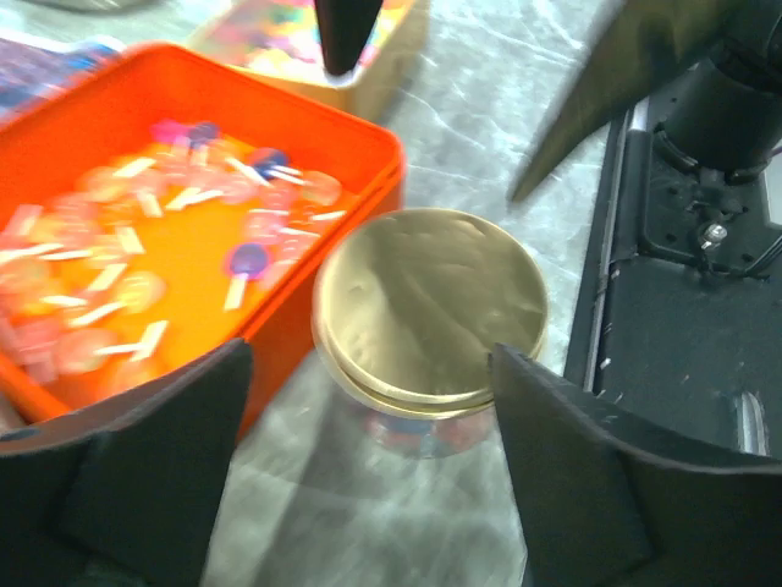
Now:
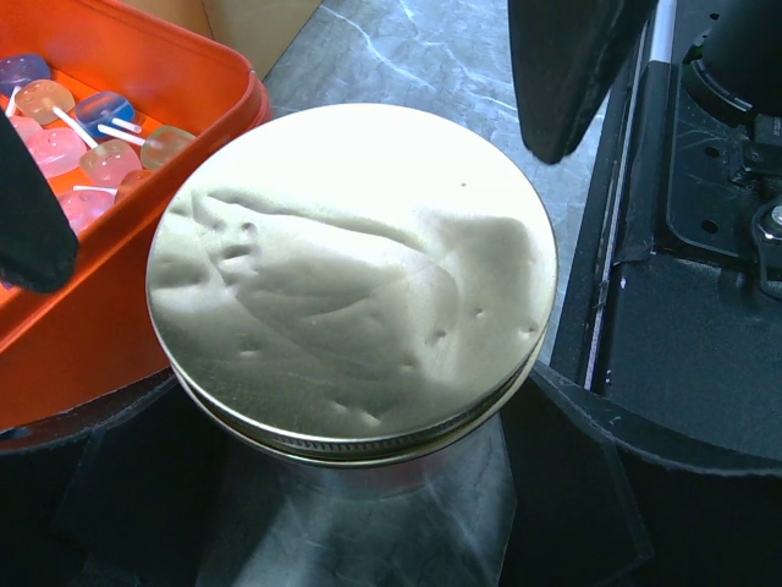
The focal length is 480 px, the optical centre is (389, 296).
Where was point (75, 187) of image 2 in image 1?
[255, 211]
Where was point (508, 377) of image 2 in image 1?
moved
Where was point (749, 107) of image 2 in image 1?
[696, 162]
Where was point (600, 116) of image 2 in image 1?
[598, 167]
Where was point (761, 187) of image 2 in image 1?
[703, 213]
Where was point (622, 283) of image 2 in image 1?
[617, 272]
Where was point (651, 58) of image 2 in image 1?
[633, 127]
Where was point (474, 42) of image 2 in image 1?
[509, 115]
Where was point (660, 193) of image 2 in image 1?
[640, 217]
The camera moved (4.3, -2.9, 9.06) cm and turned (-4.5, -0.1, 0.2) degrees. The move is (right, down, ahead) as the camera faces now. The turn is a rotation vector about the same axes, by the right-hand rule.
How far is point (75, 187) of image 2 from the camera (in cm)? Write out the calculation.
Same point in image 1: (255, 211)
Lens distortion: small
Corrected for the turn = (255, 211) rotated by (4.5, 0.1, -0.2) degrees = (253, 172)
Disparity in x = 253 - 75 = 178 px
Pixels from centre = 253 - 389 = -136 px
Depth = (focal length * move right - pixels from centre * move ahead) / disparity = (480 * 4.3 - (-136) * 9.06) / 178 = (2064 - (-1232.16)) / 178 = 3296.16 / 178 = 18.5 cm
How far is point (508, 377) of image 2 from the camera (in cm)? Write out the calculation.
Same point in image 1: it moved, so can't triangulate
Estimated depth ≈ 8.2 cm
